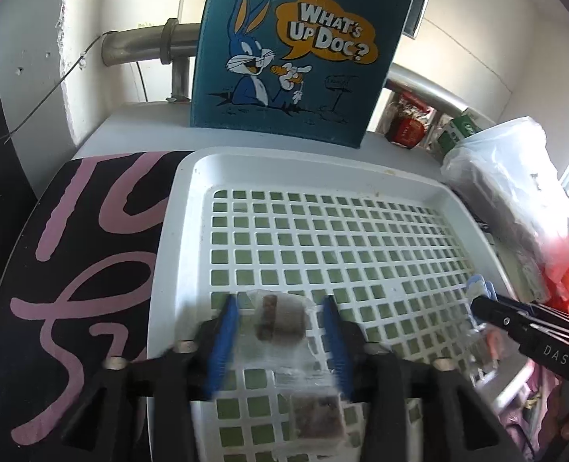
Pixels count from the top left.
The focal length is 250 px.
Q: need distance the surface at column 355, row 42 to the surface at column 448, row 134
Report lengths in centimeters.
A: A straight line from the surface at column 355, row 42 to the surface at column 448, row 134 would be 28.9 centimeters long.
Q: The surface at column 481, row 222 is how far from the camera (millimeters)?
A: From the lens, the surface at column 481, row 222 is about 310 millimeters away.
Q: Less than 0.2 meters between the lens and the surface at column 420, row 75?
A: No.
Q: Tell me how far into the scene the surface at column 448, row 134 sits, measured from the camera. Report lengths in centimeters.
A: Seen from the camera, the surface at column 448, row 134 lies at a depth of 39.4 centimeters.
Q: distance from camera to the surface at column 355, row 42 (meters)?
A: Looking through the camera, the surface at column 355, row 42 is about 0.244 meters away.
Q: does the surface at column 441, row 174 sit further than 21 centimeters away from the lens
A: Yes.
